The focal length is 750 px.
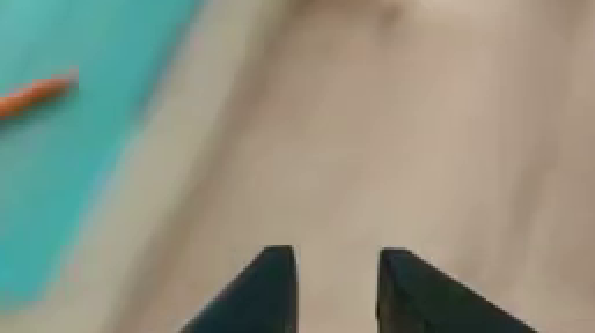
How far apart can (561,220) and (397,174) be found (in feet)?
0.219

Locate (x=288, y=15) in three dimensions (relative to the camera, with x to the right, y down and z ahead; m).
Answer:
(-0.005, -0.071, 0.352)

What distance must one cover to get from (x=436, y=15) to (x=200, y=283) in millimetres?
167

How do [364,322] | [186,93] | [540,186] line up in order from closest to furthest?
1. [364,322]
2. [540,186]
3. [186,93]

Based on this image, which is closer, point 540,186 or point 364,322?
point 364,322

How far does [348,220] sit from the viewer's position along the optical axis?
299mm

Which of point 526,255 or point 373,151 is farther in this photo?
point 373,151

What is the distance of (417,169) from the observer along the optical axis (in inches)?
12.24

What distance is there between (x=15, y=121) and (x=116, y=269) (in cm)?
8.5

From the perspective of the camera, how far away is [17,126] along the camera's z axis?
320 mm

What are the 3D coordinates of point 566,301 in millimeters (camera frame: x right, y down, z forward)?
(100, 50, 283)

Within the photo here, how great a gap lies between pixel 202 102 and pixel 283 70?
0.129 ft

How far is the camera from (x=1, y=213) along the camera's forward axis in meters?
0.300

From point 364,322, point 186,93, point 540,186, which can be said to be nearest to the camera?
point 364,322

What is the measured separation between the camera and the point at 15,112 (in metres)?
0.322

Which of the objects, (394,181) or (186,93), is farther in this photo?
(186,93)

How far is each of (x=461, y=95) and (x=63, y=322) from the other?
189 millimetres

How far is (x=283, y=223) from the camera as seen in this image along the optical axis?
0.981ft

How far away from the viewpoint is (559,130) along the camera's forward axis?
32.1 cm

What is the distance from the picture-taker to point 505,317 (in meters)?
0.083

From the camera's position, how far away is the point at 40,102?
0.325 m

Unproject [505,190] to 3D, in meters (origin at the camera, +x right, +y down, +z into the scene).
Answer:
(0.084, 0.010, 0.307)

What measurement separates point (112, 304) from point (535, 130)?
0.615ft
